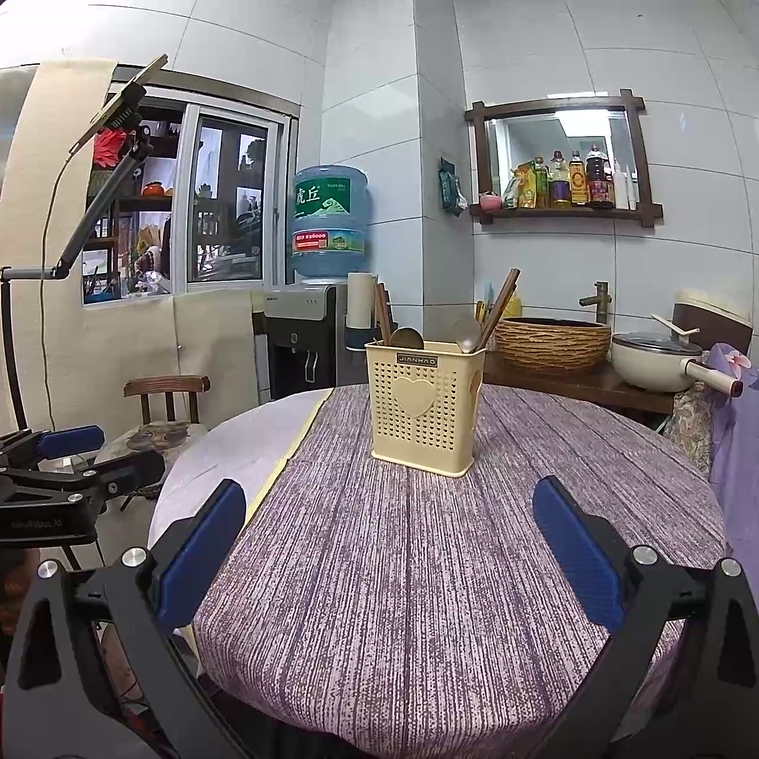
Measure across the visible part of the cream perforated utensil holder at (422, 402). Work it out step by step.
True span ≈ 13.7 cm
Edge pixels: (369, 401), (476, 412)
Span in pixels = √((476 − 369)² + (412 − 401)²) = 108 px
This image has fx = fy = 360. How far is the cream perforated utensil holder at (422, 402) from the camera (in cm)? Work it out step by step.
Distance = focal length × true span ÷ span in pixels = 360 × 13.7 ÷ 108 = 45.7 cm
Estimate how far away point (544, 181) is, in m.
1.10
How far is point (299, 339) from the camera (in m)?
1.13
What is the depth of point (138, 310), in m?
0.86
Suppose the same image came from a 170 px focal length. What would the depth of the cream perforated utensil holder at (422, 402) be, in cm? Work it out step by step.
Distance = focal length × true span ÷ span in pixels = 170 × 13.7 ÷ 108 = 21.6 cm
